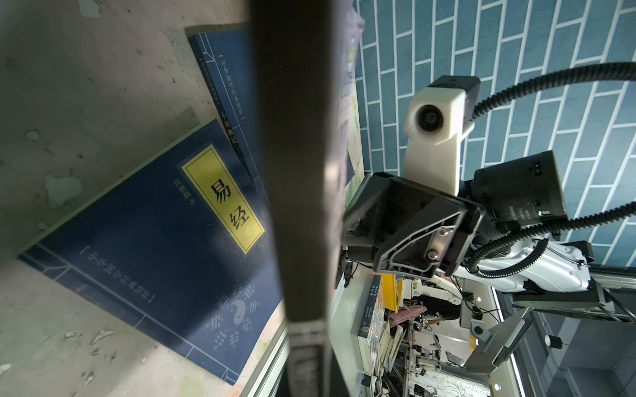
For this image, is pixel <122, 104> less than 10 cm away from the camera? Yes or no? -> No.
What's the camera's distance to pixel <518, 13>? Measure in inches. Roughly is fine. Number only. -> 17
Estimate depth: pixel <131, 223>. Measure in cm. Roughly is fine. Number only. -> 13
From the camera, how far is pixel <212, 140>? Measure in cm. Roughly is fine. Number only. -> 17
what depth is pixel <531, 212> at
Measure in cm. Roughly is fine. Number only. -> 18
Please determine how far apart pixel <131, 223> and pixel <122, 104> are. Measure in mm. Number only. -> 69
